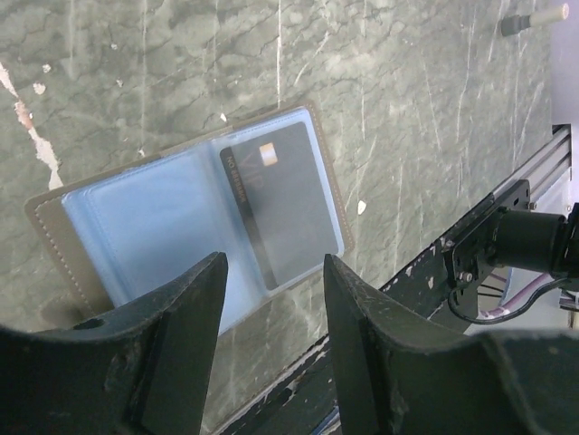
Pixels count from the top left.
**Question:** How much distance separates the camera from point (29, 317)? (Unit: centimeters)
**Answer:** Approximately 14.5 cm.

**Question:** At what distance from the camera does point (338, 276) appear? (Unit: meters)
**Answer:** Approximately 0.122 m.

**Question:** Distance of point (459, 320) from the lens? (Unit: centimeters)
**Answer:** Approximately 37.2 cm.

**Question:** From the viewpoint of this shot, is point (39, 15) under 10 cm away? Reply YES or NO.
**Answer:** NO.

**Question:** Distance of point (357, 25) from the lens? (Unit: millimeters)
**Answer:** Approximately 244 mm.

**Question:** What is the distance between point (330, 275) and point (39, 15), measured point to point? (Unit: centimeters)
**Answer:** Approximately 15.1 cm.

